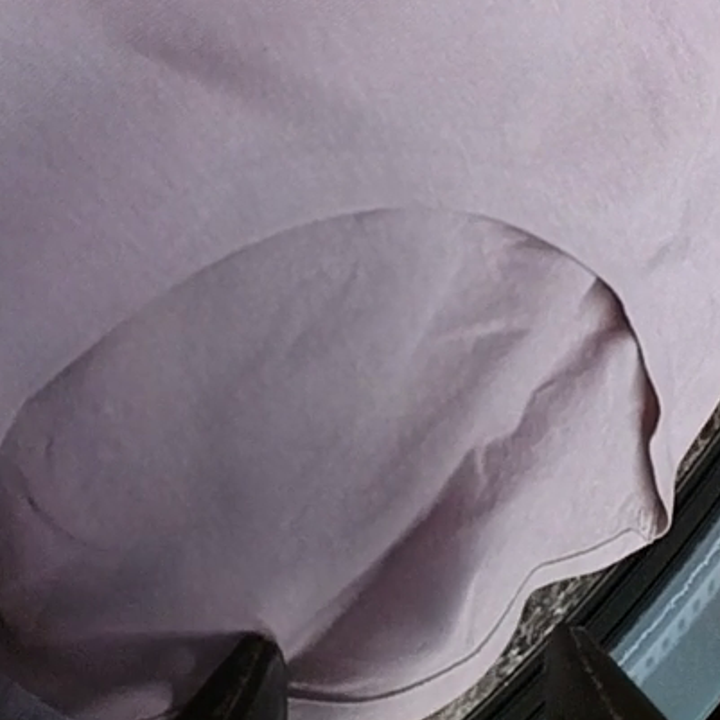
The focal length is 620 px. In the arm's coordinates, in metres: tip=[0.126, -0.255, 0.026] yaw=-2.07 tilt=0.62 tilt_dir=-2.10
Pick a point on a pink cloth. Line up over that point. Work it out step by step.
Pink cloth: at (318, 263)
Going straight down, the gripper lands at: (375, 619)
Error right in the image: about -0.003 m
Error up in the image: about 0.066 m
Image right, in the arm's axes = (cos(yaw), sin(yaw)) = (cos(-2.07), sin(-2.07)) = (-0.479, -0.878)
Image up, in the arm's axes = (-sin(yaw), cos(yaw)) = (0.878, -0.479)
Move = error right * image right + error up * image up = -0.003 * (-0.479, -0.878) + 0.066 * (0.878, -0.479) = (0.059, -0.029) m
Target = tip + move = (0.126, -0.255) + (0.059, -0.029) = (0.185, -0.284) m
Distance to move = sqrt(0.059^2 + (-0.029)^2) = 0.066 m
Lined up to begin with (within 0.02 m)? 0.066 >= 0.02, so no
